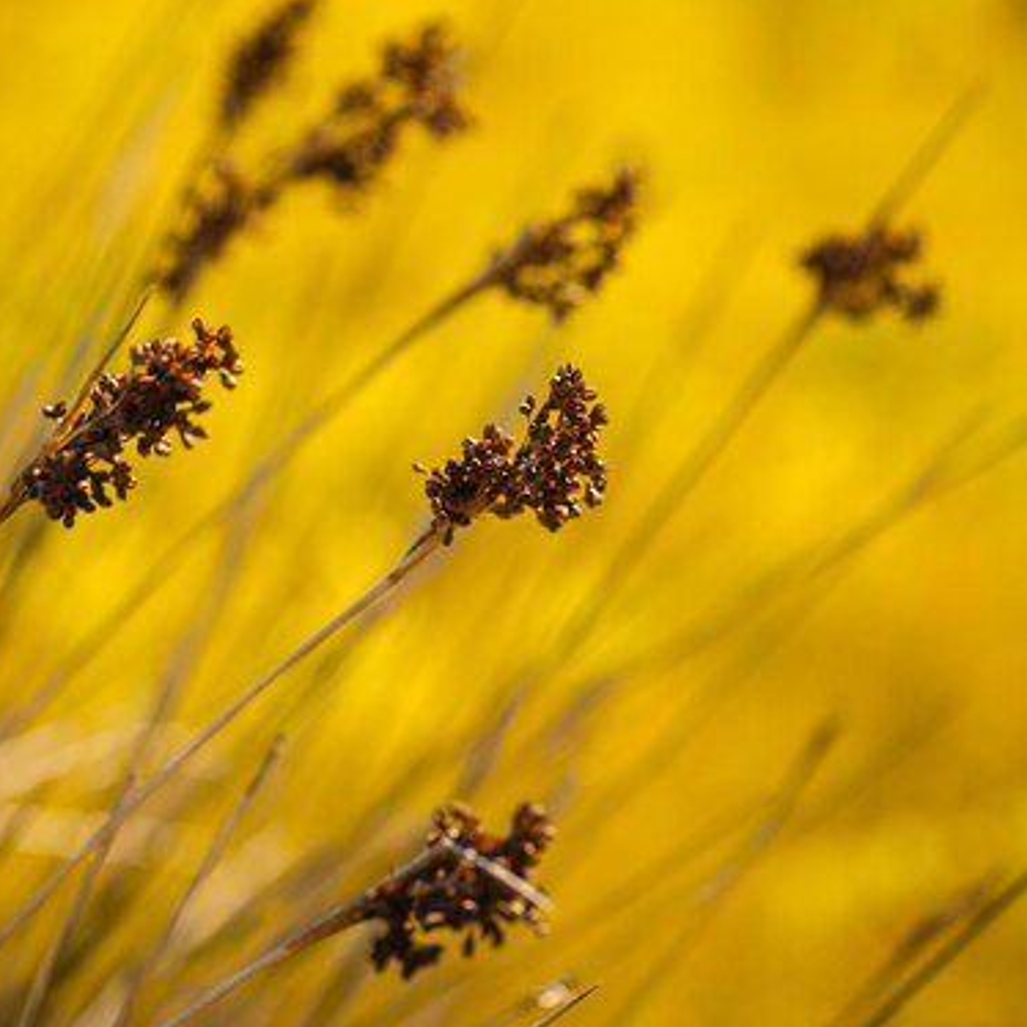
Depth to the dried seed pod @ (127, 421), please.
350 mm.
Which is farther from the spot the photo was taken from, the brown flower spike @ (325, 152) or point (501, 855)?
The brown flower spike @ (325, 152).
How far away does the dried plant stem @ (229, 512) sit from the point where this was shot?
486 mm.
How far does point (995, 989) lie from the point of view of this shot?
649 mm.
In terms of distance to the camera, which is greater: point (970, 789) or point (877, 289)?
Point (970, 789).
